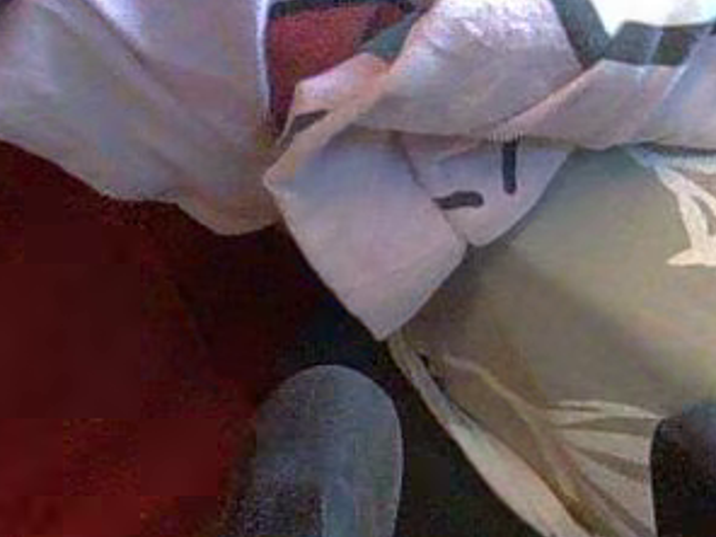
From where this photo was taken, how far away is pixel column 494, row 107? [inches] Digits only.
Answer: 10.4
How much farther off is pixel column 32, row 284 than pixel column 298, row 110? [inches] Digits only.
Answer: 5.7
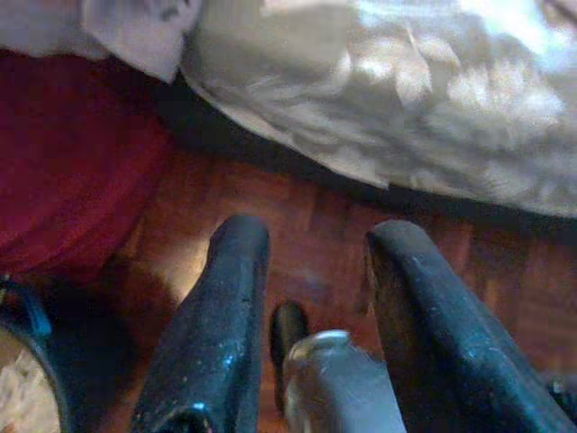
From where this photo was taken, how far away is the draped bedsheet near column 406, row 89? [inches] Digits only.
Answer: 13.1
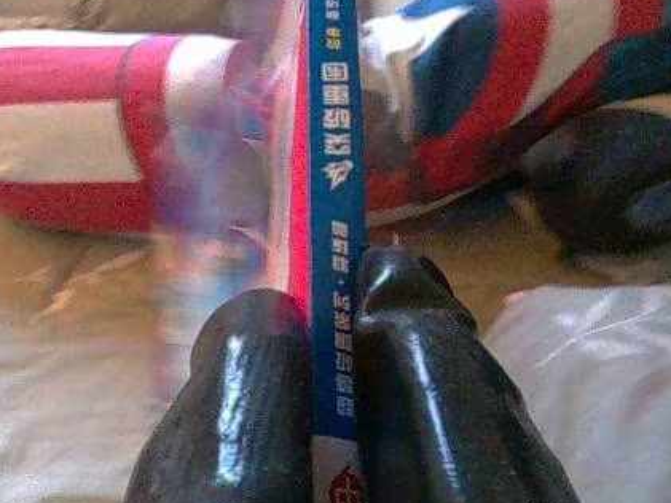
From where this photo was taken, how far away is the thin colourful book near column 325, row 139? [inches] Digits only.
Answer: 4.0
